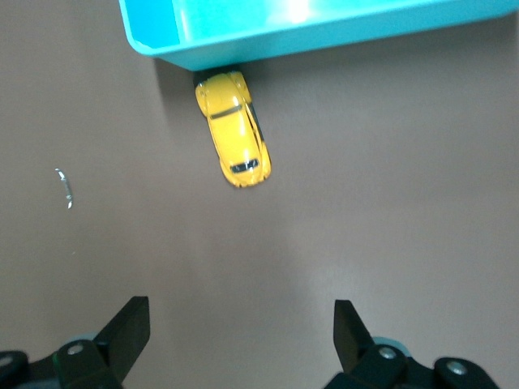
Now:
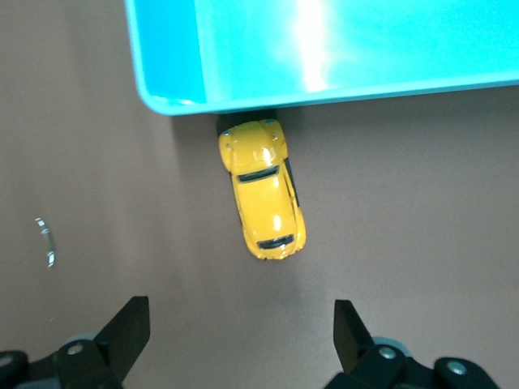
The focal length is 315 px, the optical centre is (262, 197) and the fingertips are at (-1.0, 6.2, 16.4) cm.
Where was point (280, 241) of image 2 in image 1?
[248, 165]
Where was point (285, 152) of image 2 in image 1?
[249, 97]
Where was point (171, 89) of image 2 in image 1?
[151, 36]
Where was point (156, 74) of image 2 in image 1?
[138, 20]
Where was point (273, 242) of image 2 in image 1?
[242, 165]
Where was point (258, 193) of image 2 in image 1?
[227, 126]
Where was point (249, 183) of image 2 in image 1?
[219, 119]
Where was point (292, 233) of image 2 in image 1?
[256, 158]
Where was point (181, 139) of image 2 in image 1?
[166, 94]
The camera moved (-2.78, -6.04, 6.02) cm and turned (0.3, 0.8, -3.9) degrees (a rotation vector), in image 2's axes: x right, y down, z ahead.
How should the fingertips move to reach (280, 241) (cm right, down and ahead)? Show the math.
Match in image 1: (248, 165)
Lens distortion: small
Without the rotation = (248, 165) rotated by (-0.3, -0.8, 3.9) degrees = (246, 166)
Shift in y = 166 − 241 = -75 px
Pixels from centre = 166 − 197 = -31 px
Depth = (focal length × move down − pixels from centre × move ahead) ÷ shift = (315 × (-6.04) − (-31) × 6.02) ÷ (-75) = (-1902.6 − (-186.62)) ÷ (-75) = -1715.98 ÷ (-75) = 22.9 cm
Right of the camera = (x − centre x) × depth ÷ focal length = (280 − 262) × 22.9 ÷ 315 = 1.3 cm
Down from the camera = (y − centre y) × depth ÷ focal length = (241 − 197) × 22.9 ÷ 315 = 3.2 cm
Offset = (right, down, depth) − fingertips = (1.3, 3.2, 22.9) − (-1.0, 6.2, 16.4) = (2.3, -3.0, 6.5) cm
Is that point where the fingertips would close? no
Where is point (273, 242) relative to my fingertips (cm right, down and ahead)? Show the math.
Match in image 1: (242, 165)
Lens distortion: small
Without the rotation = (242, 165) rotated by (-0.3, -0.8, 3.9) degrees = (240, 165)
Shift in y = 165 − 242 = -77 px
Pixels from centre = 165 − 197 = -32 px
Depth = (focal length × move down − pixels from centre × move ahead) ÷ shift = (315 × (-6.04) − (-32) × 6.02) ÷ (-77) = (-1902.6 − (-192.64)) ÷ (-77) = -1709.96 ÷ (-77) = 22.2 cm
Right of the camera = (x − centre x) × depth ÷ focal length = (273 − 262) × 22.2 ÷ 315 = 0.8 cm
Down from the camera = (y − centre y) × depth ÷ focal length = (242 − 197) × 22.2 ÷ 315 = 3.2 cm
Offset = (right, down, depth) − fingertips = (0.8, 3.2, 22.2) − (-1.0, 6.2, 16.4) = (1.8, -3.0, 5.8) cm
Is that point where the fingertips would close? no
